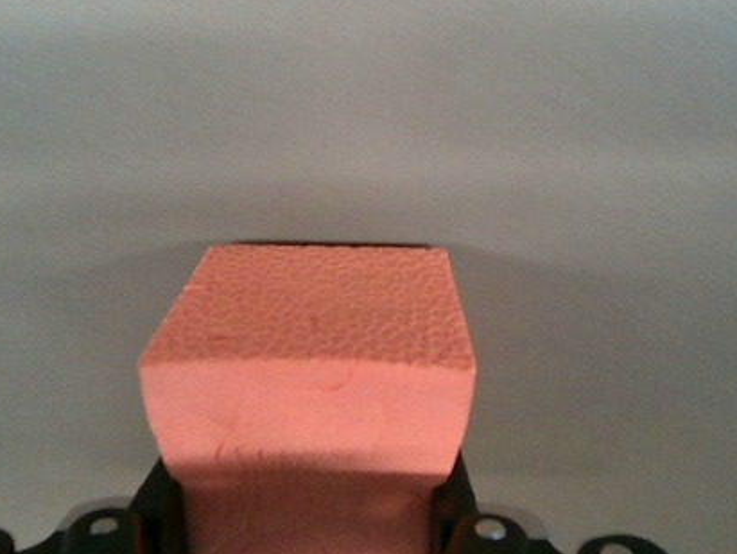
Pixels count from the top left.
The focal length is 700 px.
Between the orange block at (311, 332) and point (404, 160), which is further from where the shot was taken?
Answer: It's point (404, 160).
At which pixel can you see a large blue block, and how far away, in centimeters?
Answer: I don't see a large blue block.
